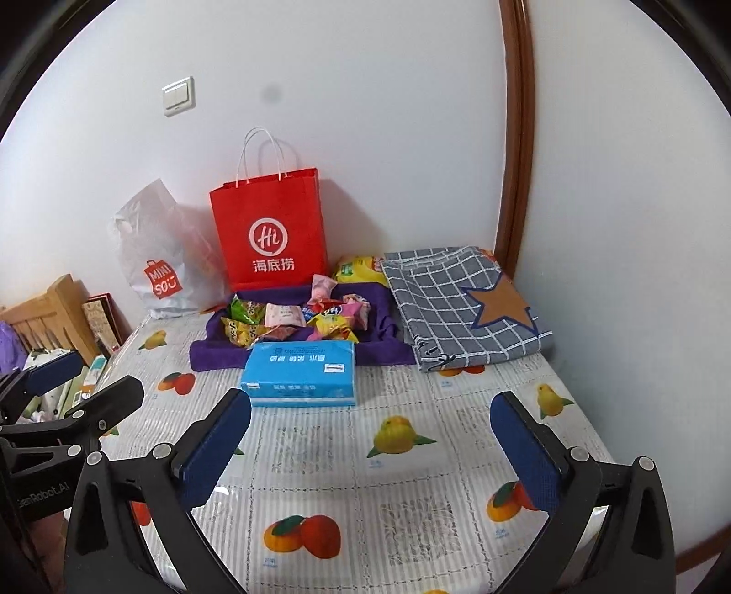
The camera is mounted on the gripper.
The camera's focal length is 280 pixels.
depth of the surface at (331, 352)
0.383 meters or so.

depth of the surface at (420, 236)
0.693 meters or so.

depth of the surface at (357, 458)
0.305 meters or so.

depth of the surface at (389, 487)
0.272 meters or so.

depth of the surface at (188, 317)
0.568 meters or so.

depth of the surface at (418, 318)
0.470 meters or so.

